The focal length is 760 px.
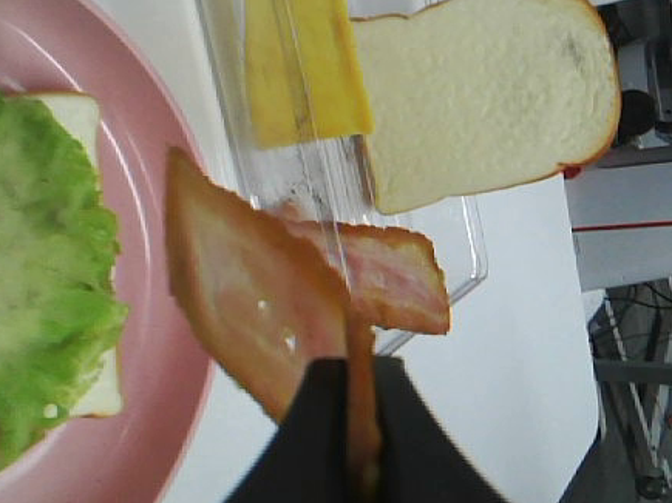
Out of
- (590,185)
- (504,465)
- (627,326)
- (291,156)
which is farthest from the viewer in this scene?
(627,326)

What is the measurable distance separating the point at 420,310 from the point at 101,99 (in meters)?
0.14

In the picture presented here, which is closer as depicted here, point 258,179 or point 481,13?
point 258,179

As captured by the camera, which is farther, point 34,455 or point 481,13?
point 481,13

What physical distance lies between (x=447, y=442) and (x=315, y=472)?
0.02 m

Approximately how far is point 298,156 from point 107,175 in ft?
0.27

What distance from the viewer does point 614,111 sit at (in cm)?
37.4

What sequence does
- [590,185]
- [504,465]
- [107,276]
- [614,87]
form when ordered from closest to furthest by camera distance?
1. [107,276]
2. [614,87]
3. [504,465]
4. [590,185]

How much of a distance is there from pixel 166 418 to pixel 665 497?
3.92 m

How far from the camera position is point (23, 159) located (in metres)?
0.23

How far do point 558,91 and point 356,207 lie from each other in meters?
0.12

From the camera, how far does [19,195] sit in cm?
22.6

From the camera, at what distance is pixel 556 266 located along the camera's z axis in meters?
0.66

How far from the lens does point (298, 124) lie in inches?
12.22

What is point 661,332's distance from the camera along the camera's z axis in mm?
3307

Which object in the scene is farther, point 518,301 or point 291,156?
point 518,301

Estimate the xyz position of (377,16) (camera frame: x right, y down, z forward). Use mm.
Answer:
(22, -123, 391)

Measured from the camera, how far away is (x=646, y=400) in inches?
142.49

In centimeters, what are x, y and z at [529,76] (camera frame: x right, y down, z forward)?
(9.6, -8.8, 37.6)

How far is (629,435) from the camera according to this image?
3.58m

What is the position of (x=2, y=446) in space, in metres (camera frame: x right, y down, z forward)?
(-0.094, 0.055, 0.221)

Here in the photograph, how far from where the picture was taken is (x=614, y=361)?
295.9 centimetres

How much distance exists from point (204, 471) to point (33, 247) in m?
0.14
